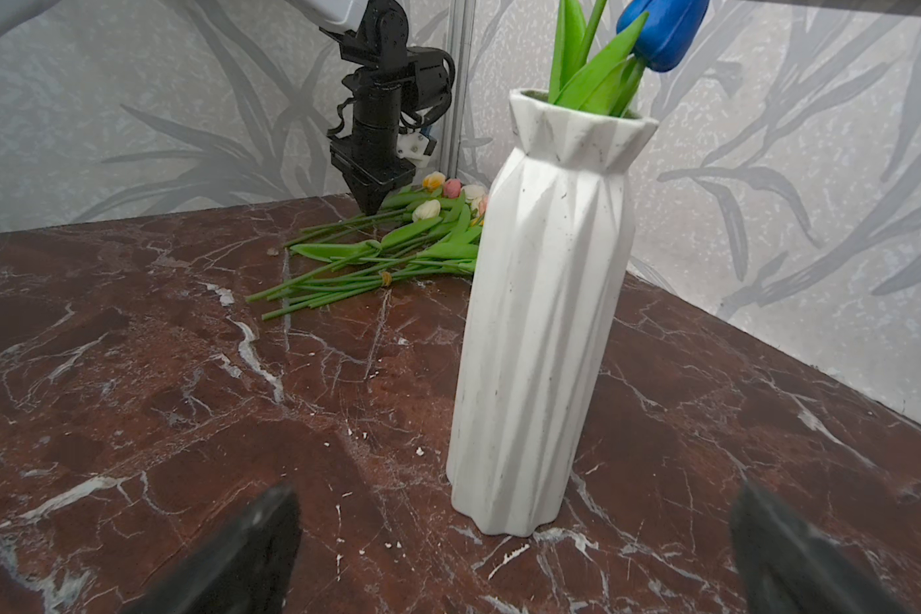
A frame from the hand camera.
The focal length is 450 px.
> Width of the white vase please. A rough figure will do. Tell me briefly.
Approximately 75 millimeters.
